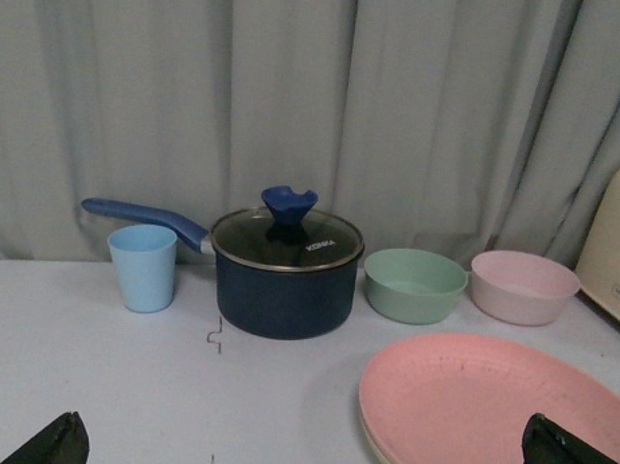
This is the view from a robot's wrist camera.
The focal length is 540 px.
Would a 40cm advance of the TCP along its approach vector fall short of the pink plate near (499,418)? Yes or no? No.
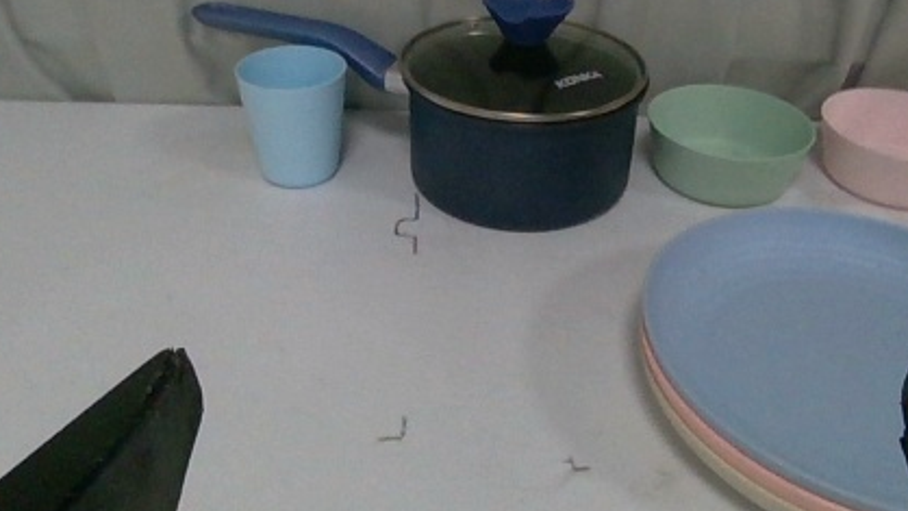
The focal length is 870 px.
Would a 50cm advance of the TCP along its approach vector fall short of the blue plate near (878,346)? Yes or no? No.
